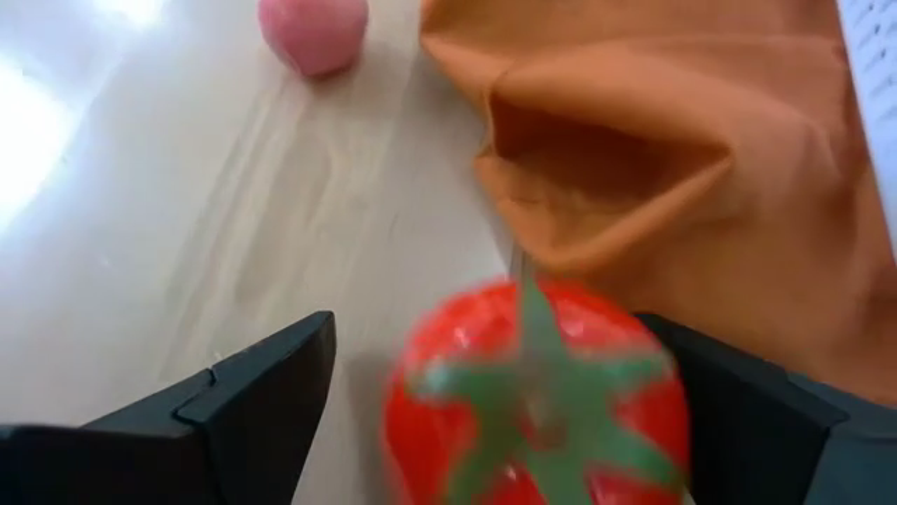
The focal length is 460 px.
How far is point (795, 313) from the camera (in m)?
0.113
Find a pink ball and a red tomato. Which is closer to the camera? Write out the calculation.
Pink ball: pixel (313, 28), depth ≈ 13.1 cm
Red tomato: pixel (468, 334), depth ≈ 8.0 cm
Comparison: 8.0 < 13.1
Closer to the camera: red tomato
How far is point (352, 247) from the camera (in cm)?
12.6
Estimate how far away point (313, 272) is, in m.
0.122
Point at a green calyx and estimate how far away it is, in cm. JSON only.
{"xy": [550, 387], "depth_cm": 7.5}
